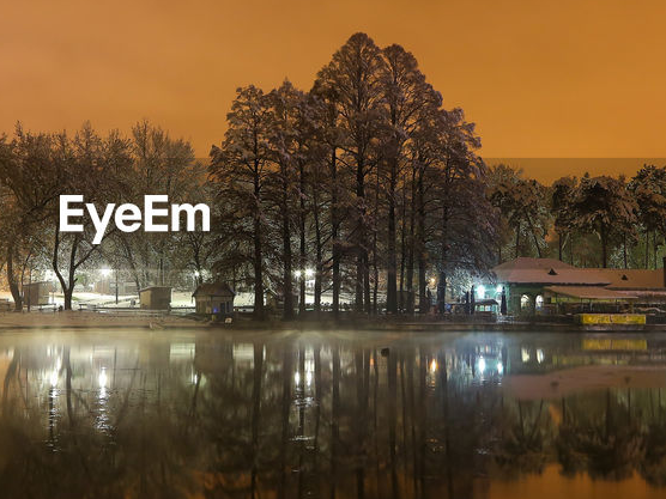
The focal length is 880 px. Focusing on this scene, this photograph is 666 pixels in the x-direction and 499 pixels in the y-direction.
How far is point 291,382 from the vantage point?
3320 centimetres

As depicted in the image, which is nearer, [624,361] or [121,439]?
[121,439]

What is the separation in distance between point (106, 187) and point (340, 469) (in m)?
57.5

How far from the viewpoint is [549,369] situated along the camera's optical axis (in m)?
41.3

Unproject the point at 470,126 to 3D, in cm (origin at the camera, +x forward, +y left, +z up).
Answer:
(6936, -1049, 961)

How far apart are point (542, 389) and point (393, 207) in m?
34.2

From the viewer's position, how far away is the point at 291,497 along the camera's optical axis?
16356 mm

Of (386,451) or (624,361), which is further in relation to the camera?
(624,361)

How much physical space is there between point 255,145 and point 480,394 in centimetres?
3385

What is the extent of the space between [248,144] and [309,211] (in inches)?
257

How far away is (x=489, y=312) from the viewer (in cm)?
7074

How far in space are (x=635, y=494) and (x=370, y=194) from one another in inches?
1947

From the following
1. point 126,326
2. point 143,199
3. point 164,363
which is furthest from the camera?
point 143,199

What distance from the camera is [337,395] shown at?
29958 mm

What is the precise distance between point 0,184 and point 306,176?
25.5 metres

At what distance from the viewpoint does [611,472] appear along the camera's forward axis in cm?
1972

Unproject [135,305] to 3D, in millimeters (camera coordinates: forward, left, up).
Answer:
(76994, 17462, -4952)

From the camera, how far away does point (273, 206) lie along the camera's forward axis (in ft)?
203

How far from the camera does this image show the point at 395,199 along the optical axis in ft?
223

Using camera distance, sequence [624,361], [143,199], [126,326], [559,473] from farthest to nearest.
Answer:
[143,199] > [126,326] > [624,361] > [559,473]

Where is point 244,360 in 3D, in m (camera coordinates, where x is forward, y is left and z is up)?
(40.95, 4.14, -5.14)

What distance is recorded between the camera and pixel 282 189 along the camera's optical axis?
61866 millimetres

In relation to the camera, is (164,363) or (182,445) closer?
(182,445)
